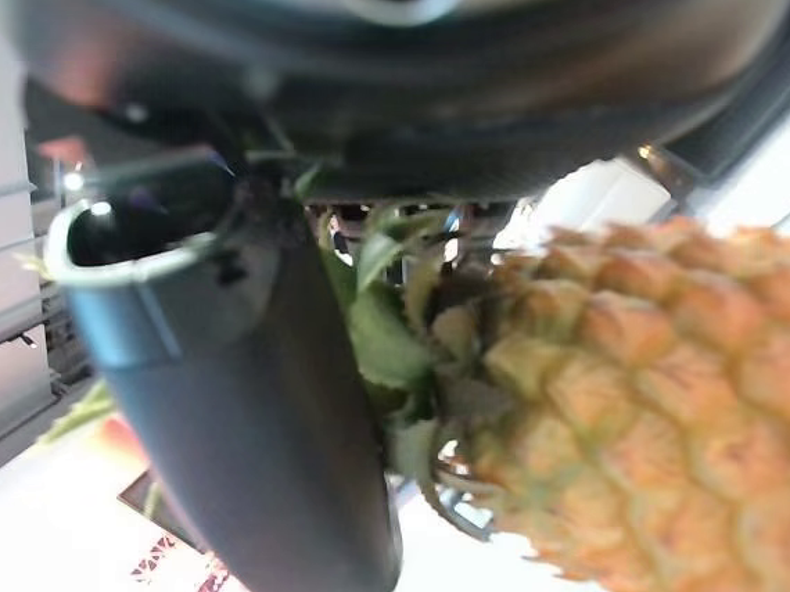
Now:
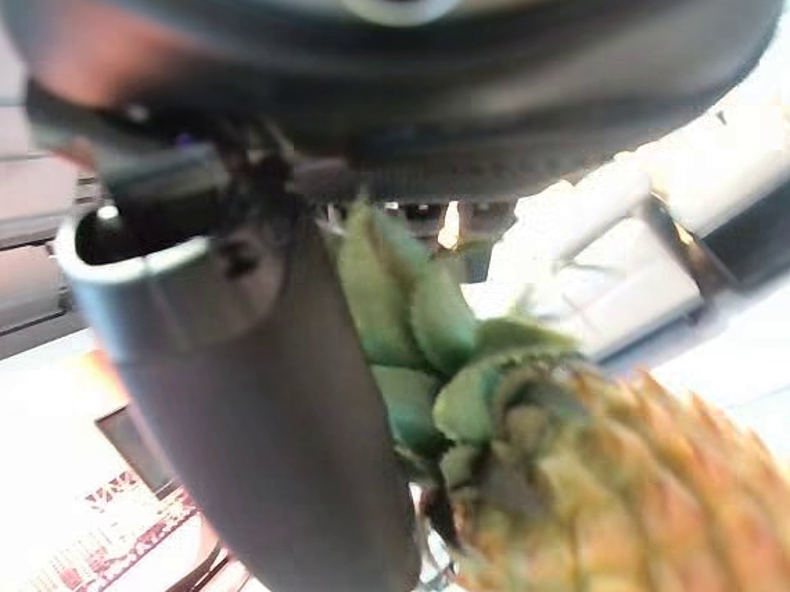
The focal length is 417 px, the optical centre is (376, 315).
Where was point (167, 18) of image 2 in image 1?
on the gripper
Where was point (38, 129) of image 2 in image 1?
on the gripper
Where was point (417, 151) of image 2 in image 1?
on the gripper
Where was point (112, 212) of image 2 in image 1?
on the gripper
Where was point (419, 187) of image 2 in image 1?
on the gripper
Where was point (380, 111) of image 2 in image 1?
on the gripper
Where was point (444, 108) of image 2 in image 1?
on the gripper
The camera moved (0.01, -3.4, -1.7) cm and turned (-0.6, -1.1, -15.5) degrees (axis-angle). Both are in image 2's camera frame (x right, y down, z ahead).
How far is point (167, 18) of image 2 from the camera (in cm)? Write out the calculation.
Same point in image 1: it moves with the camera, so can't triangulate
Depth by eye ≈ 4.1 cm
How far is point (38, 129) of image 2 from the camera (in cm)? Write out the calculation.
Same point in image 1: it moves with the camera, so can't triangulate
Depth by eye ≈ 4.7 cm
